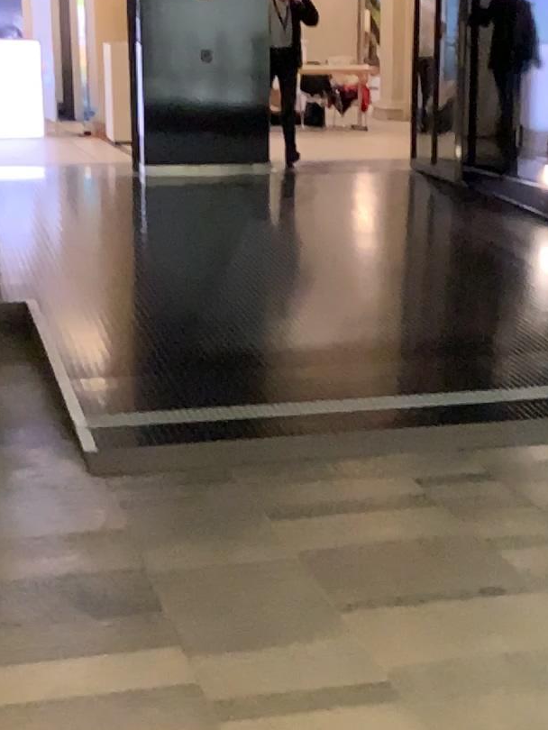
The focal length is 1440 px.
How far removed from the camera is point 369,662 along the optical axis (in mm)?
3567

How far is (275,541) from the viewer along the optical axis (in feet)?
14.5

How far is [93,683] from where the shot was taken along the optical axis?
3471 millimetres

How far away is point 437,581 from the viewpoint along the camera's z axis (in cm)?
408
